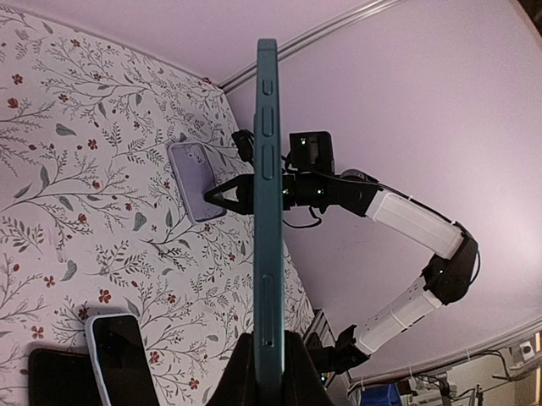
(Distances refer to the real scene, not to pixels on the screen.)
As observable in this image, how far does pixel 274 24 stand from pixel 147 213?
1.825 ft

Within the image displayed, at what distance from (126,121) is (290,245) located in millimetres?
556

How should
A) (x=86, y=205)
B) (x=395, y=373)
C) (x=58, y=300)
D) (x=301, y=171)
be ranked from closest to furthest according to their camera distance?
(x=58, y=300) < (x=86, y=205) < (x=301, y=171) < (x=395, y=373)

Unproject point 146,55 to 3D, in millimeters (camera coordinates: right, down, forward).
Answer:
(-258, -305, 524)

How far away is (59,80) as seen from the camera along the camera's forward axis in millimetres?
306

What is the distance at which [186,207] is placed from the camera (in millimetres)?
467

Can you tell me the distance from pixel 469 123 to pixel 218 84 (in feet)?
2.366

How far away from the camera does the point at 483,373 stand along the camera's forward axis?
24.74 inches

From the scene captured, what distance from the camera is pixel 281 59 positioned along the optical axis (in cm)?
77.3

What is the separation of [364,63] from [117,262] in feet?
2.407

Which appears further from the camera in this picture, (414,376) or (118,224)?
(414,376)

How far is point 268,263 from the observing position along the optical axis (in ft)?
0.251

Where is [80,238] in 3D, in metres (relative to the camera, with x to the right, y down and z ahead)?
(-0.212, 0.044, 0.276)

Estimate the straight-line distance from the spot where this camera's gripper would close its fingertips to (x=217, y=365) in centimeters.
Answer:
35.1

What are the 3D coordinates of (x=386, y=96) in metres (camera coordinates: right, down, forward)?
(0.310, -0.268, 0.682)

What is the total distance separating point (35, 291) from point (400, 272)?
0.770 metres

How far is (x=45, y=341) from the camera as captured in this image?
0.192 m

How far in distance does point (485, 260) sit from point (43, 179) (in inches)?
36.40

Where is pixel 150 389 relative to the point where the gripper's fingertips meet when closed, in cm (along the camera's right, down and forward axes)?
(-13.2, 16.1, 16.1)

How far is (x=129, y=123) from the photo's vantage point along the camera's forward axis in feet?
1.362

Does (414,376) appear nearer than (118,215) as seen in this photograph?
No

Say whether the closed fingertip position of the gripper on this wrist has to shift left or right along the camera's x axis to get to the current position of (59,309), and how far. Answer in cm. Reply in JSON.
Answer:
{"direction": "left", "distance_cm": 20.9}

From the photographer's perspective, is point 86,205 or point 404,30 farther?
point 404,30

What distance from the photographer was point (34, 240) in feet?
0.735

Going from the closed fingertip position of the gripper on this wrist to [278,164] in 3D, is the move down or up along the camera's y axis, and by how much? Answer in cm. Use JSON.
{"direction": "up", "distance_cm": 6.2}

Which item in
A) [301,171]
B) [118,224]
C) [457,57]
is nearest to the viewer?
[118,224]

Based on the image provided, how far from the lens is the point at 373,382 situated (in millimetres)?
738
